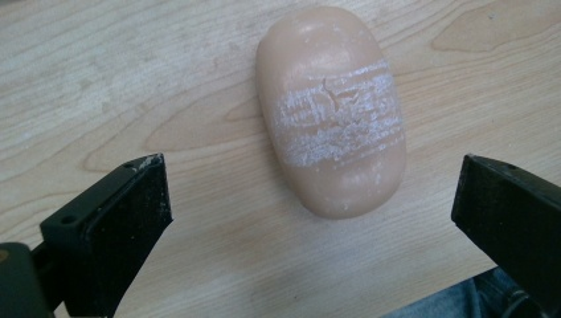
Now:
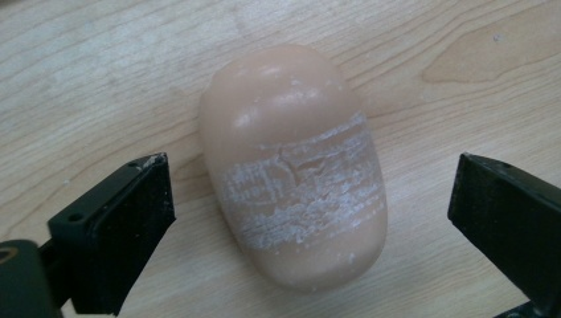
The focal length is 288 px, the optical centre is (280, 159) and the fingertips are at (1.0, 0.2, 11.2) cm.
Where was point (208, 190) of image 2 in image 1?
[256, 129]
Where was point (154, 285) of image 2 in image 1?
[202, 214]
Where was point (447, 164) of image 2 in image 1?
[453, 121]
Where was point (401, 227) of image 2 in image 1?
[415, 174]
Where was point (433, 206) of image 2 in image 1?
[442, 156]
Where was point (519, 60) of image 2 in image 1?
[510, 35]
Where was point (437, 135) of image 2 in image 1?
[444, 95]
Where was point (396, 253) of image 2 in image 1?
[411, 198]
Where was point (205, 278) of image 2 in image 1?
[246, 211]
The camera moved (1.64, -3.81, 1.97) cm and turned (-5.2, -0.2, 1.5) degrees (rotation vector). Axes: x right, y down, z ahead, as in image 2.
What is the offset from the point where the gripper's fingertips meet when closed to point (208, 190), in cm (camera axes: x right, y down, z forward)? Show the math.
Same point in image 1: (256, 129)
Lens distortion: small
Without the rotation = (256, 129) rotated by (5.2, 0.2, -1.5) degrees = (256, 103)
Parallax in y = 103 - 190 = -87 px
Pixels from centre = 103 - 159 = -56 px
Depth = (focal length * move down - pixels from centre * move ahead) / parallax = (288 * (-3.81) - (-56) * 1.97) / (-87) = (-1097.28 - (-110.32)) / (-87) = -986.96 / (-87) = 11.3 cm
Right of the camera = (x - centre x) * depth / focal length = (208 - 280) * 11.3 / 288 = -2.8 cm
Down from the camera = (y - centre y) * depth / focal length = (190 - 159) * 11.3 / 288 = 1.2 cm
Offset = (right, down, depth) - fingertips = (-2.8, 1.2, 11.3) - (1.0, 0.2, 11.2) = (-3.8, 1.0, 0.1) cm
If I closed now, would that point be between the fingertips? maybe
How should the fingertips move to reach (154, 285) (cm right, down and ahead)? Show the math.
Same point in image 1: (202, 214)
Lens distortion: small
Without the rotation = (202, 214) rotated by (5.2, 0.2, -1.5) degrees = (205, 189)
Parallax in y = 189 - 285 = -96 px
Pixels from centre = 189 - 159 = 30 px
Depth = (focal length * move down - pixels from centre * move ahead) / parallax = (288 * (-3.81) - 30 * 1.97) / (-96) = (-1097.28 - 59.1) / (-96) = -1156.38 / (-96) = 12.0 cm
Right of the camera = (x - centre x) * depth / focal length = (154 - 280) * 12.0 / 288 = -5.2 cm
Down from the camera = (y - centre y) * depth / focal length = (285 - 159) * 12.0 / 288 = 5.2 cm
Offset = (right, down, depth) - fingertips = (-5.2, 5.2, 12.0) - (1.0, 0.2, 11.2) = (-6.2, 5.0, 0.8) cm
If I closed now, would that point be between the fingertips? no
